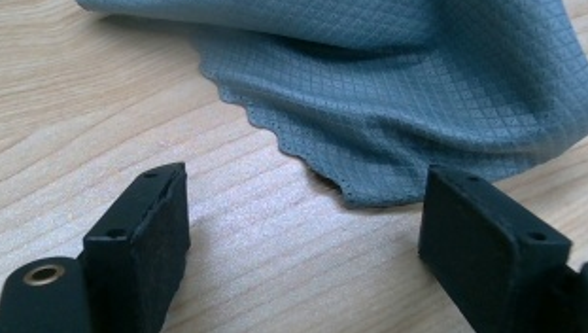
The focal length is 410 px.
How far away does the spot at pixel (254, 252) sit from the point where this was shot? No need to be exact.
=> 105 millimeters
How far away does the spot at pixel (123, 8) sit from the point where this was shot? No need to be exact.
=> 132 millimeters
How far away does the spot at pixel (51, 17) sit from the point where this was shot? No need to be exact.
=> 145 millimeters
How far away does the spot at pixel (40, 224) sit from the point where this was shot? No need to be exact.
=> 105 millimeters
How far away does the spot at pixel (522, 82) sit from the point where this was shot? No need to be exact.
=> 106 millimeters
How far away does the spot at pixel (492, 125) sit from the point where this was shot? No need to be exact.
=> 110 millimeters
